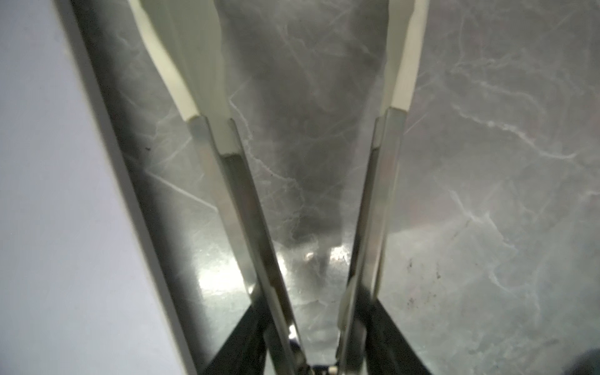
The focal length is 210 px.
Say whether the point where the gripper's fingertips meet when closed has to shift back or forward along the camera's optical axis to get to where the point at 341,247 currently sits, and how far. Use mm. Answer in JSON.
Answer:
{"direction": "forward", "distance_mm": 24}

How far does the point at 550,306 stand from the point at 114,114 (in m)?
0.281

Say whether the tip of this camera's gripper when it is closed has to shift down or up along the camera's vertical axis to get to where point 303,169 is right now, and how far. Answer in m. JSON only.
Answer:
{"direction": "up", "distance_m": 0.056}

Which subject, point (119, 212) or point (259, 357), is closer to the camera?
point (259, 357)

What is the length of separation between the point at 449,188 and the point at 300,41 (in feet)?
0.344

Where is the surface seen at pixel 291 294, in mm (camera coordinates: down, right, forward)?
(62, -13, 122)

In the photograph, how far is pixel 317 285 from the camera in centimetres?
12.2

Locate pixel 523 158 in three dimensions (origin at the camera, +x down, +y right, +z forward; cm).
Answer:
(-1.2, 11.8, 11.9)

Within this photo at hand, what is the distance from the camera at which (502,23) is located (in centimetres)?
10.1

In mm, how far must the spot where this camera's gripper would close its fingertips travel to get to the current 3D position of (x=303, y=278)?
26

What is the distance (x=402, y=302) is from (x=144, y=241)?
0.147 m

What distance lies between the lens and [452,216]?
12.2 cm

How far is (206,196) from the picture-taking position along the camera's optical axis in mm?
103

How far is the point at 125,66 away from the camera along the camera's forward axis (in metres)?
0.087

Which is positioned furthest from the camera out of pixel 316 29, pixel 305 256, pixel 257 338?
pixel 305 256

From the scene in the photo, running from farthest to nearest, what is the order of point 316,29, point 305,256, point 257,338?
point 305,256 > point 316,29 > point 257,338

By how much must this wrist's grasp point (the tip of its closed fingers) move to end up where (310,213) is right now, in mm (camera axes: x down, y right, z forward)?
(-34, -1, 18)

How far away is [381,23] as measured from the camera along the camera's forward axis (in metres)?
0.095

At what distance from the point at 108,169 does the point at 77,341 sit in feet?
0.296

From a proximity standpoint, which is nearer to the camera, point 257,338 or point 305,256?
point 257,338

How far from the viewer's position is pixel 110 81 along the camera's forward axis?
88 mm

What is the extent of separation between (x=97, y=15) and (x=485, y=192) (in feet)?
0.649

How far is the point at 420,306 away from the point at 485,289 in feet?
0.145

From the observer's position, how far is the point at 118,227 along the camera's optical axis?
0.099 metres

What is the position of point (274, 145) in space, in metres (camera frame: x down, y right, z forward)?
(-0.016, -0.019, 0.102)

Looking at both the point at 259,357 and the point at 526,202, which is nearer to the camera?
the point at 259,357

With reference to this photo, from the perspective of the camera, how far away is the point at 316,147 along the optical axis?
0.342ft
